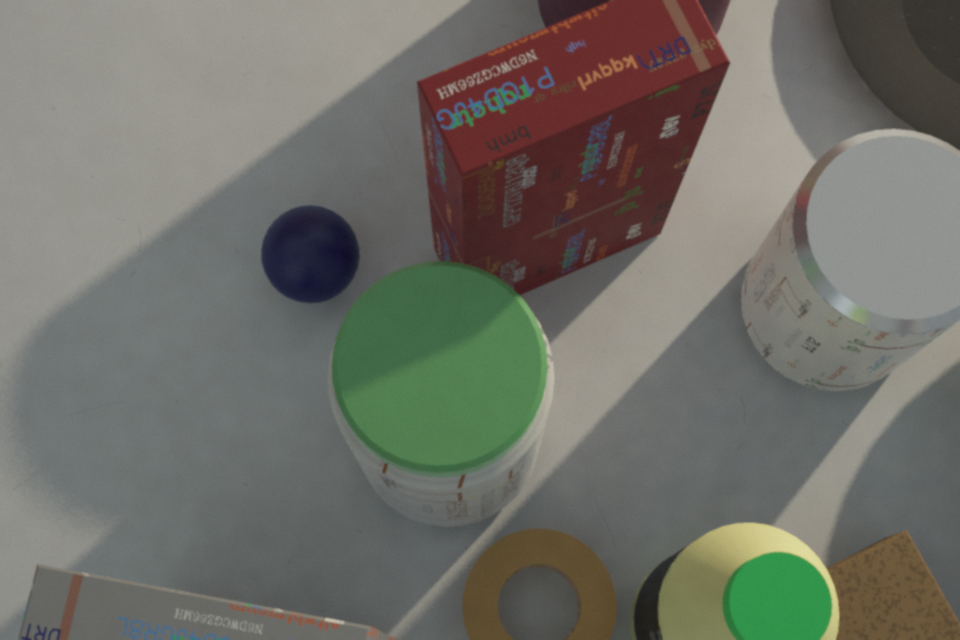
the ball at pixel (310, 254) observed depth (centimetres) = 57.1
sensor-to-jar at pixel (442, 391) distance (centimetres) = 45.3
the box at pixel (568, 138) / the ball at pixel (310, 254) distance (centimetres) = 16.1
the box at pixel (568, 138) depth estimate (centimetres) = 44.3
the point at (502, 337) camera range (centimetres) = 45.7
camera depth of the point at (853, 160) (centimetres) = 50.5
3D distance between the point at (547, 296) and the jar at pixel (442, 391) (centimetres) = 16.3
